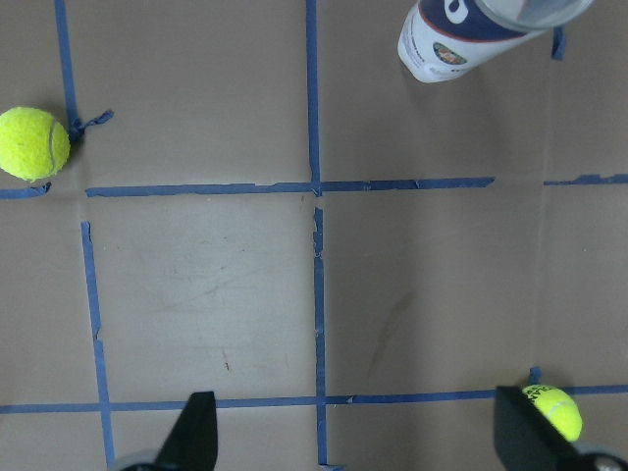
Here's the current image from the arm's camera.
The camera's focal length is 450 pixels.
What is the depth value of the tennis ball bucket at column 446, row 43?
12.9 inches
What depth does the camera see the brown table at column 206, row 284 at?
19.0 inches
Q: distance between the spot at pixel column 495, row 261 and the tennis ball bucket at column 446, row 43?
9.8 inches
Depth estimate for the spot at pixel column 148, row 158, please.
18.0 inches
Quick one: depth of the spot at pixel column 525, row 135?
18.3 inches
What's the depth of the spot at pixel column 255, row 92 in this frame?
17.7 inches
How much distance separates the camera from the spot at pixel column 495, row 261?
19.2 inches
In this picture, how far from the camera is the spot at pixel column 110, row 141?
17.9 inches
